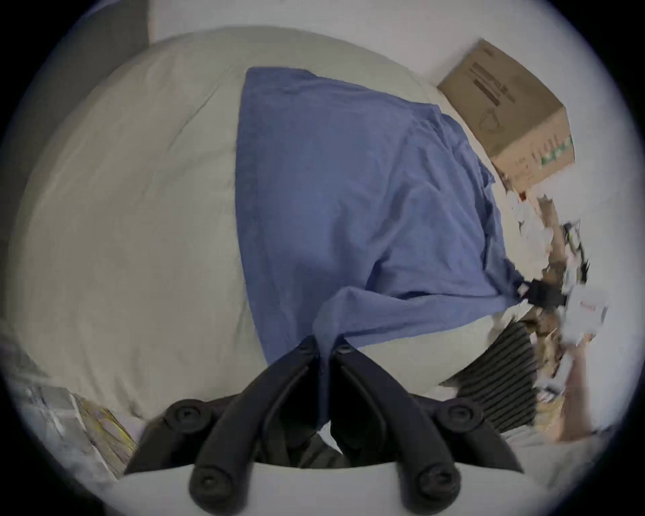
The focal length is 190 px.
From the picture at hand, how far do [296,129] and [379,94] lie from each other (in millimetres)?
231

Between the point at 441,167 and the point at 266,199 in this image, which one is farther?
the point at 441,167

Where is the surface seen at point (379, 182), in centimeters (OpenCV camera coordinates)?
(6.6, -9.0, 20.9)

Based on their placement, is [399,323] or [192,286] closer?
[192,286]

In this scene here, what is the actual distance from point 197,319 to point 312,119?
0.824 ft

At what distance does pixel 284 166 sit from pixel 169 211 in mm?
116

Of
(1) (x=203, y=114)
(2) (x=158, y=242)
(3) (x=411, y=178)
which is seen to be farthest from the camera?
(3) (x=411, y=178)

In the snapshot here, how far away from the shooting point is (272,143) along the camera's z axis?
17.6 cm

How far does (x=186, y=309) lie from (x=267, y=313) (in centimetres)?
6.5

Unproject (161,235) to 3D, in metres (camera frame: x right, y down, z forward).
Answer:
(-0.132, -0.019, 0.119)

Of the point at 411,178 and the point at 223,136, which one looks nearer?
the point at 223,136

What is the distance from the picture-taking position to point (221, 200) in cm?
14.8

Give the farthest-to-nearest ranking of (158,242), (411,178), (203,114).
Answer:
(411,178) → (203,114) → (158,242)

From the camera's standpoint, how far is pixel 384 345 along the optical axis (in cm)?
17.2

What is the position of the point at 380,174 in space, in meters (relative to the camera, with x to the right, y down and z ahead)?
(0.070, -0.103, 0.213)

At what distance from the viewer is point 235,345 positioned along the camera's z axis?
0.126 meters

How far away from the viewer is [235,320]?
0.131 m

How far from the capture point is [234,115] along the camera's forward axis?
17.2 centimetres

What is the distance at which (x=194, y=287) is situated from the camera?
0.409ft

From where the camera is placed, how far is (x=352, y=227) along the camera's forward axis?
182 mm

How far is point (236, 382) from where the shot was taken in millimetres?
119

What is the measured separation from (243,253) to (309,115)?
0.644 ft

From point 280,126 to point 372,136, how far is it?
0.416 feet
